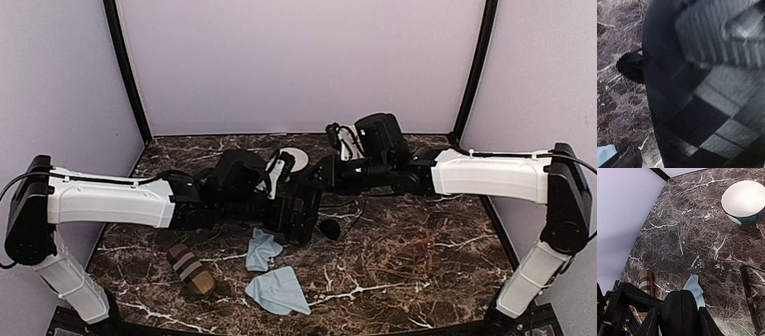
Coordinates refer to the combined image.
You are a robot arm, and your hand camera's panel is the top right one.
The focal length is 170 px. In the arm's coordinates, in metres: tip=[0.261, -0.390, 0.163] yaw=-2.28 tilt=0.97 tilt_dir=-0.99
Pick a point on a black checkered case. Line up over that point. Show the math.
Black checkered case: at (714, 110)
Spot straight below the gripper: (709, 152)
Error right in the image ~ -0.013 m, ignoring height (the point only appears right of the landing spot because of the viewpoint)
Error up in the image ~ 0.018 m
Image right, in the arm's axes = (cos(yaw), sin(yaw)) = (cos(-2.28), sin(-2.28)) = (-0.651, -0.759)
Image up, in the arm's axes = (-sin(yaw), cos(yaw)) = (0.759, -0.651)
Move = error right * image right + error up * image up = -0.013 * (-0.651, -0.759) + 0.018 * (0.759, -0.651) = (0.022, -0.002) m
Target = tip + move = (0.261, -0.390) + (0.022, -0.002) = (0.283, -0.392) m
Distance to move = sqrt(0.022**2 + (-0.002)**2) = 0.022 m
Already lined up (within 0.02 m)? 0.022 >= 0.02, so no
